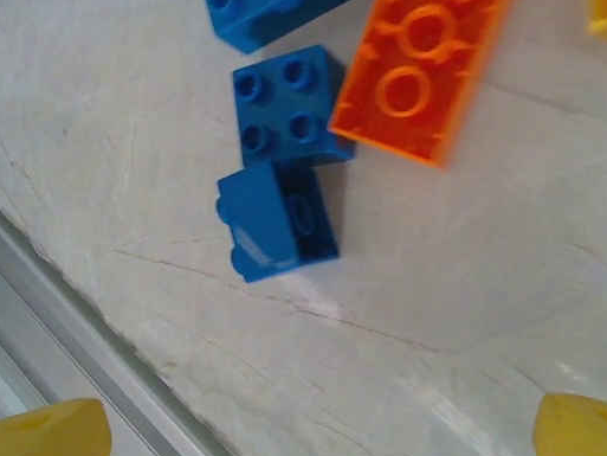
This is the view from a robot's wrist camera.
Q: Depth reading at the metal rail located at (x=46, y=339)? Measure in m. Tell me briefly.
A: About 0.210 metres.
Q: Depth reading at the orange brick located at (x=425, y=55)? Measure in m. Tell me briefly.
A: About 0.120 metres.
Q: Depth reading at the spot at (x=544, y=368)? Measure in m. Tell me briefly.
A: About 0.128 metres.
Q: Depth reading at the spot at (x=400, y=287)? Measure in m. Tell me briefly.
A: About 0.145 metres.
Q: Depth reading at the spot at (x=46, y=188)? Measure in m. Tell me briefly.
A: About 0.210 metres.
Q: Depth reading at the spot at (x=605, y=175)? Measure in m. Tell me briefly.
A: About 0.122 metres.
Q: Relative to the spot at (x=81, y=426), how far back does the spot at (x=550, y=365) sit? Measure in m. Answer in a sentence.
A: The spot at (x=550, y=365) is farther by 0.044 metres.
